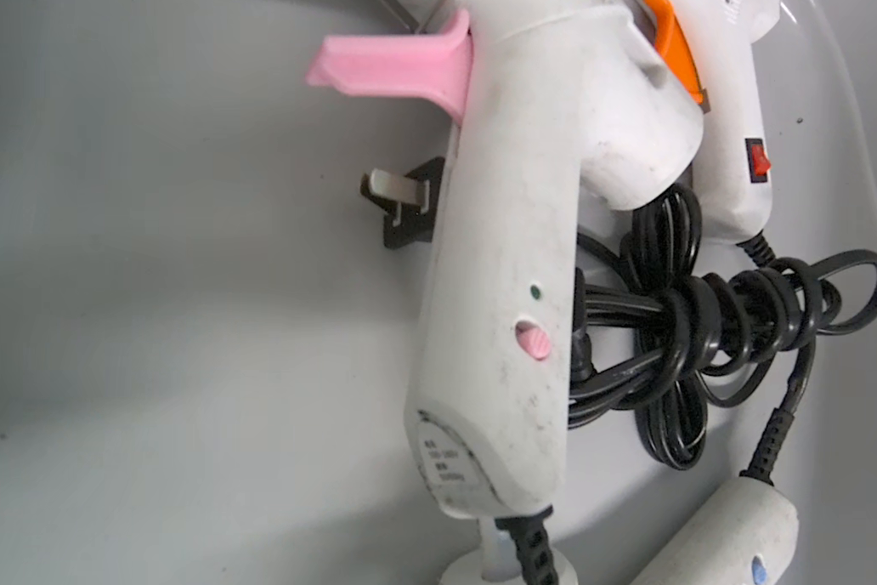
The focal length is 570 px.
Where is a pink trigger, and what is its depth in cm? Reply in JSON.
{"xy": [364, 65], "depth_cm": 12.5}
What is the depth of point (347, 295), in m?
0.160
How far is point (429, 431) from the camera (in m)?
0.113
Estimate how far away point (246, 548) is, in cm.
14.6
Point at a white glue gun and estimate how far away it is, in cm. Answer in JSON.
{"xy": [562, 96], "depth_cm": 14.5}
